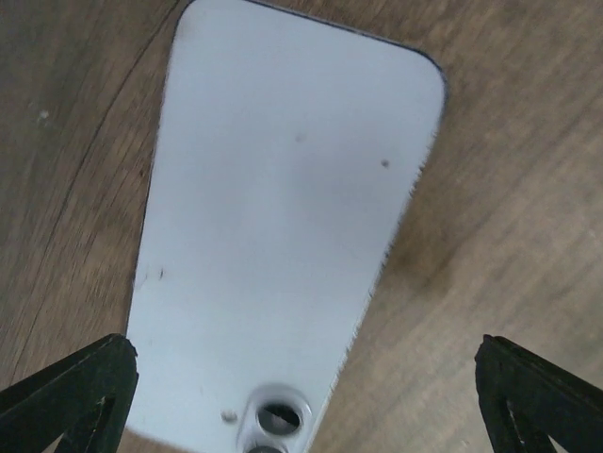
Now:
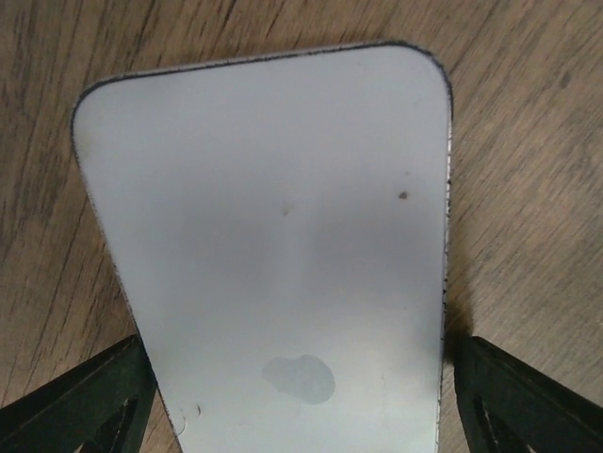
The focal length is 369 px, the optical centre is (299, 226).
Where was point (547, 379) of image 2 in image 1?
on the gripper
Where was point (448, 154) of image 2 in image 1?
moved
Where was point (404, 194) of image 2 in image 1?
moved
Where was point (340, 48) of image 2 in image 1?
moved
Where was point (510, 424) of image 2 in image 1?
on the gripper
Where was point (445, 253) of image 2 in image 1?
moved
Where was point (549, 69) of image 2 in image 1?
out of view
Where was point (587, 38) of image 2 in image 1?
out of view
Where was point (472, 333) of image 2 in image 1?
on the gripper
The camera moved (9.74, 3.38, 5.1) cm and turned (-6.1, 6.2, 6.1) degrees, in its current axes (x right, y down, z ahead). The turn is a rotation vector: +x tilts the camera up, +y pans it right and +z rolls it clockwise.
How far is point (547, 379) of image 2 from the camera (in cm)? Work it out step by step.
Match in image 1: it moves with the camera, so can't triangulate
Depth by eye ≈ 6.8 cm
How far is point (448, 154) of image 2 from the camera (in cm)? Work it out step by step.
Match in image 1: it moved, so can't triangulate
Depth by eye ≈ 7.0 cm
